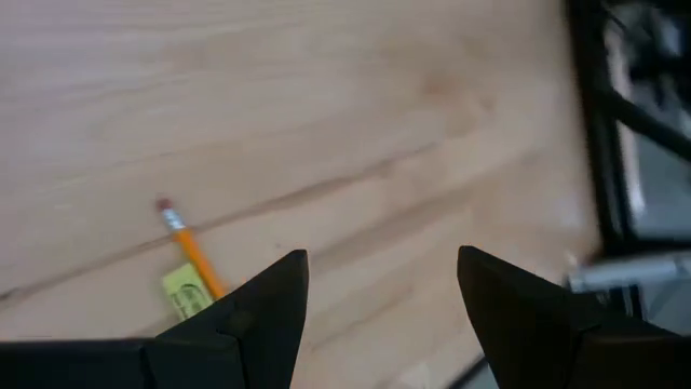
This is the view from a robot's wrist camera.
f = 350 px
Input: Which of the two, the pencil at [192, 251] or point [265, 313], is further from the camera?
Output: the pencil at [192, 251]
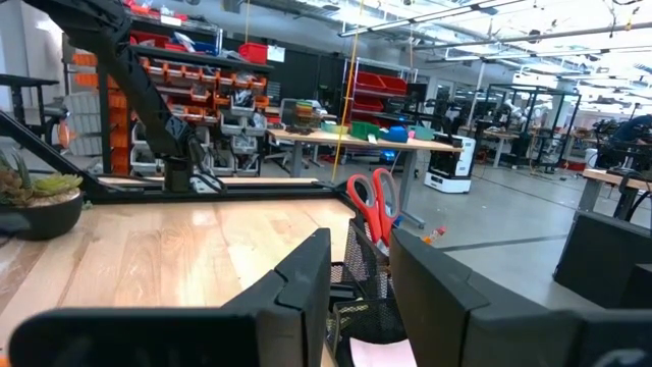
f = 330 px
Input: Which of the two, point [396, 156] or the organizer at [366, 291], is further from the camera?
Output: point [396, 156]
